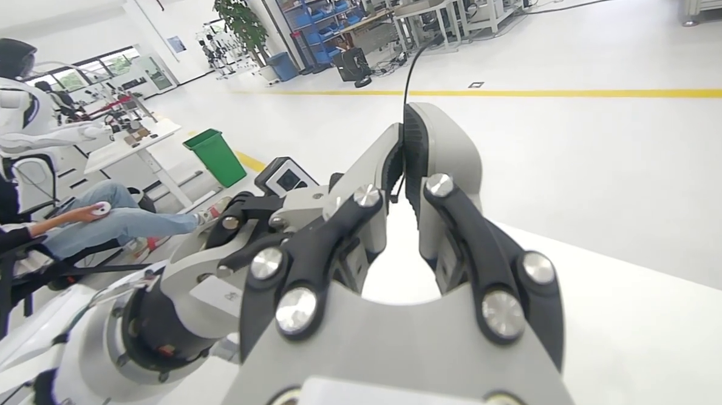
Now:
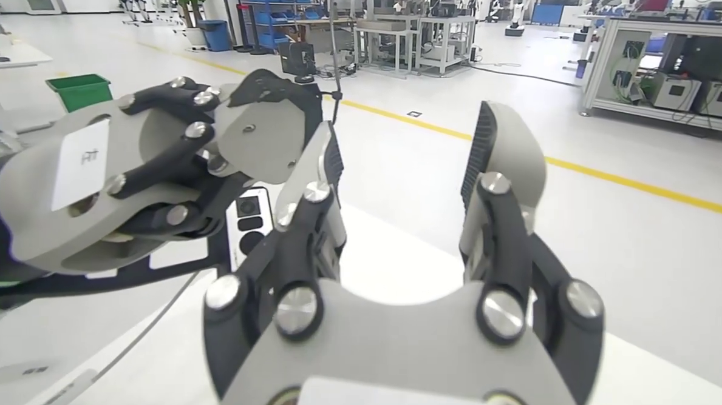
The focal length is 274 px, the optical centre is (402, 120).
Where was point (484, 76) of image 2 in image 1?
[544, 18]
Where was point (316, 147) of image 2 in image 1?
moved
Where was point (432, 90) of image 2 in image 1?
[489, 54]
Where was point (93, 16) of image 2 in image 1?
[196, 81]
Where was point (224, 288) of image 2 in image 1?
moved
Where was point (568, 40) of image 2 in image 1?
out of view
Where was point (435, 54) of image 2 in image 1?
[482, 15]
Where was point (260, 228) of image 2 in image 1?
hidden
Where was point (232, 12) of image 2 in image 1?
[288, 42]
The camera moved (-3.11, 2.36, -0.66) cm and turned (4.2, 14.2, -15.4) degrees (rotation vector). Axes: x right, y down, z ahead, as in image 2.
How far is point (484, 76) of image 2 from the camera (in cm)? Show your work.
Same point in image 1: (544, 18)
Lens distortion: small
With the camera's turn undone = (544, 18) rotated by (-4.2, -14.2, 15.4) degrees = (481, 77)
Parallax in x = 481 - 484 = -3 px, too small to triangulate
Estimated depth ≈ 389.5 cm
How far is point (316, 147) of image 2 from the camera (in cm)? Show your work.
Same point in image 1: it moved, so can't triangulate
Estimated depth ≈ 10.7 cm
